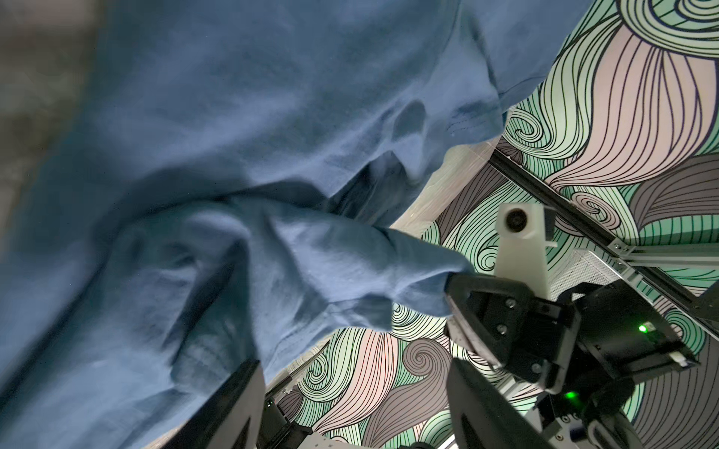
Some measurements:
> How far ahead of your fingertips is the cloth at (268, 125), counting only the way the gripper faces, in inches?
0.7
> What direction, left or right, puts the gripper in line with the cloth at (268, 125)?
left
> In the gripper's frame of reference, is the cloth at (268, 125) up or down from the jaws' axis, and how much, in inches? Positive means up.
3.1
